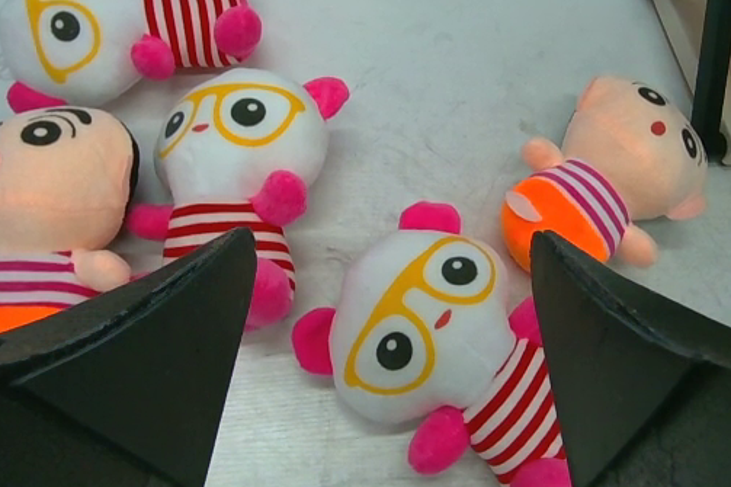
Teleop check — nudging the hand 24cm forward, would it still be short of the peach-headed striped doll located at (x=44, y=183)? no
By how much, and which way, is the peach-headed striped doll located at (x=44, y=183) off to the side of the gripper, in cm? About 20.7cm left, I think.
